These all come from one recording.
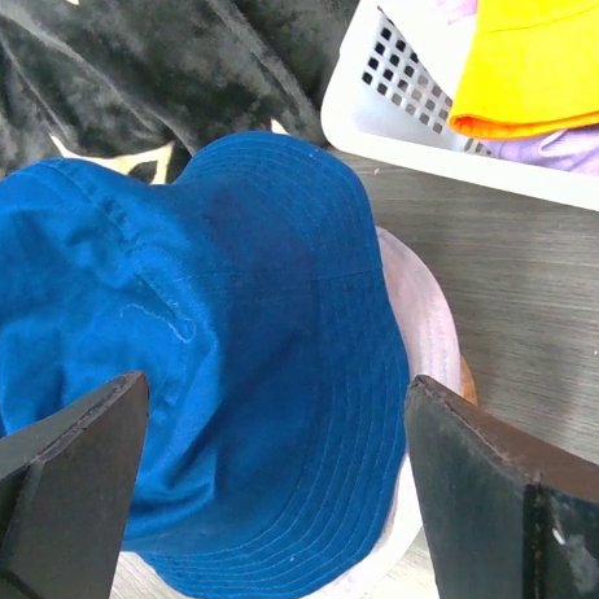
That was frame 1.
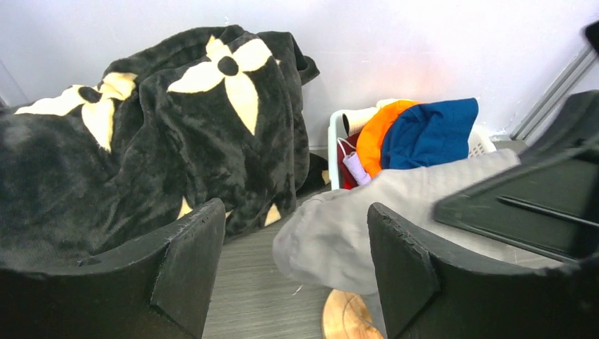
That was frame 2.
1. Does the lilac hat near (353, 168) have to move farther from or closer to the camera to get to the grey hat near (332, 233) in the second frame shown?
closer
